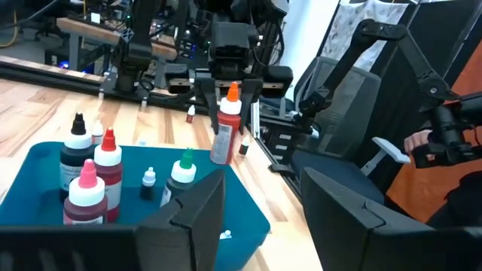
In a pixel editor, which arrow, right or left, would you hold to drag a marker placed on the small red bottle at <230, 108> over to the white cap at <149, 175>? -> Left.
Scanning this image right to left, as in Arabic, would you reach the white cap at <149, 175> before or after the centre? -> After.
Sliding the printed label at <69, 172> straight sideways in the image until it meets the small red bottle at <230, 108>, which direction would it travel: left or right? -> Right.
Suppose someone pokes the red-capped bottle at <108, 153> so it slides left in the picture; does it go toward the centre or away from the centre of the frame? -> Away from the centre.
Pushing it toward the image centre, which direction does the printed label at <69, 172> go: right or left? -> Right.
